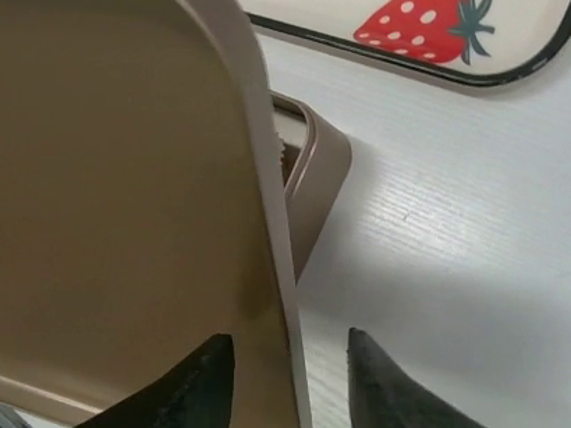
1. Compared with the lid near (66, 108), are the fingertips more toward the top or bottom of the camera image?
The fingertips are closer to the bottom edge than the lid near (66, 108).
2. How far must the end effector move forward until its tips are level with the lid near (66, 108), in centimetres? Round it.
That'd be 3 cm.
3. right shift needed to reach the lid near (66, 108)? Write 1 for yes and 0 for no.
0
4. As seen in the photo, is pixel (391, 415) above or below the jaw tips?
In the photo, pixel (391, 415) is below the jaw tips.
